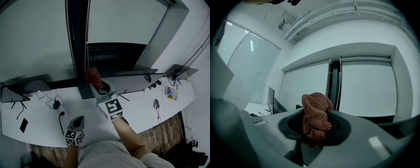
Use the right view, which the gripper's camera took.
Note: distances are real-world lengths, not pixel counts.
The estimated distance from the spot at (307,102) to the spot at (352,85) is 20.6 inches.
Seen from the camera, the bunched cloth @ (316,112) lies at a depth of 3.1 inches.
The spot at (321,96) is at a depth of 4.0 inches.
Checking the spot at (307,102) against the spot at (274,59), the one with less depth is the spot at (307,102).
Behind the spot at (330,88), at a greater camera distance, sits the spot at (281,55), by 23.6 inches.
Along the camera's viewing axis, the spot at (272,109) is 18.7 inches out.
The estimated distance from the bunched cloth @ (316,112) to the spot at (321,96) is 1.4 inches.
